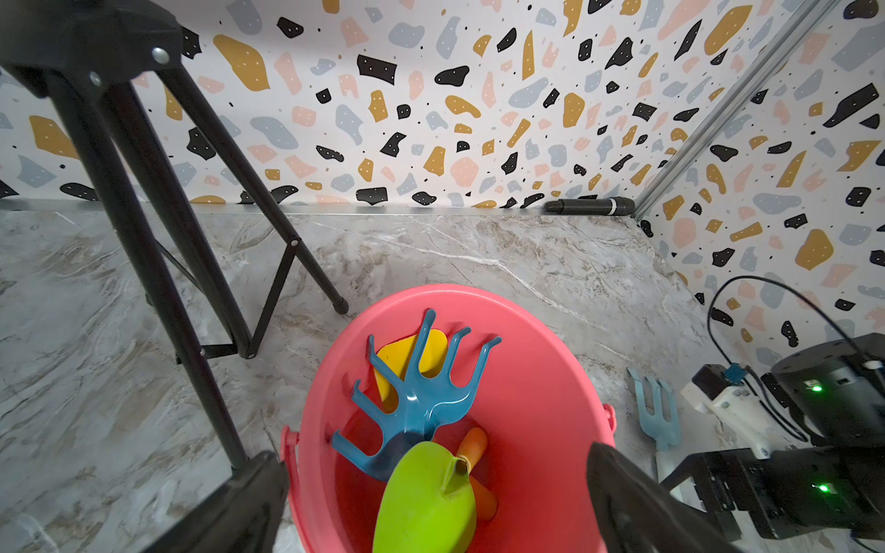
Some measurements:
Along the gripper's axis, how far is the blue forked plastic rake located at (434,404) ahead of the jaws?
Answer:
0.140 metres
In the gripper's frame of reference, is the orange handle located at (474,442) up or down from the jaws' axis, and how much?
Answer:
Down by 0.201 metres
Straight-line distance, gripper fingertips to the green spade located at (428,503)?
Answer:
0.141 metres
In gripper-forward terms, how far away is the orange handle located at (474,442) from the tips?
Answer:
0.165 metres
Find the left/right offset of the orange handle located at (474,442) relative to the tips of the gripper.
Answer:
Right by 0.040 metres
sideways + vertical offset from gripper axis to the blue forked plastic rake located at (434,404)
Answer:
Left by 0.002 metres and down by 0.123 metres
